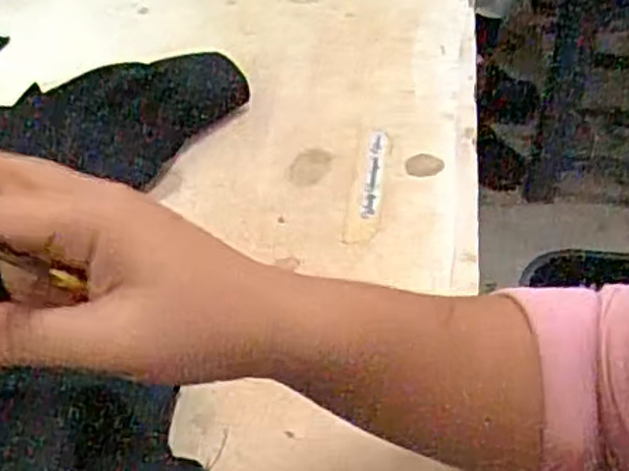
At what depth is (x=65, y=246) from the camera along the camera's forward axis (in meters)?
0.259

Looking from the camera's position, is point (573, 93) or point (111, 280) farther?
point (573, 93)

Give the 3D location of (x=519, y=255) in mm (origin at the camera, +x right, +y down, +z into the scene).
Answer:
(398, 38, 1543)

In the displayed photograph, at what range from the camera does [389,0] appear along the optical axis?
0.713 metres

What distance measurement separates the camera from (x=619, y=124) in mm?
1581

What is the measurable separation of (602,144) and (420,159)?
44.71 inches

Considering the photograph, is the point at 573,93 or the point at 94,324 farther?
the point at 573,93

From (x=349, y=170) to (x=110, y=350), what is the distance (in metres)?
0.344

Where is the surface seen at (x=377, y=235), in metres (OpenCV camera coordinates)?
(0.042, 0.000, 0.533)

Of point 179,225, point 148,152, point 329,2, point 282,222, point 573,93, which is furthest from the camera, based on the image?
point 573,93

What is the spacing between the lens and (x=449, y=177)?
55.5 centimetres

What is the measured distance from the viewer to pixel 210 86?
62.9 cm

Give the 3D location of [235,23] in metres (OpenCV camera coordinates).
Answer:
(-0.069, -0.188, 0.724)

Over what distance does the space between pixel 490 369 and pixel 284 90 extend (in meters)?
0.368

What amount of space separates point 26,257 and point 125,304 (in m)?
0.034

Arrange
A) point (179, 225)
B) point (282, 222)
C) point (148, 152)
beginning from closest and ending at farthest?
point (179, 225)
point (282, 222)
point (148, 152)

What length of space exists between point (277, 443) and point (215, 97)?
30.3 centimetres

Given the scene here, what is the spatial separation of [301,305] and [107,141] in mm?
343

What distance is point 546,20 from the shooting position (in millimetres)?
1409

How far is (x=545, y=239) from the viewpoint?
1558 millimetres

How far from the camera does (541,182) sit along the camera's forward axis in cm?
158.5

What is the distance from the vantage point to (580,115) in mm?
1562

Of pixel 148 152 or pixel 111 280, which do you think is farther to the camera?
pixel 148 152
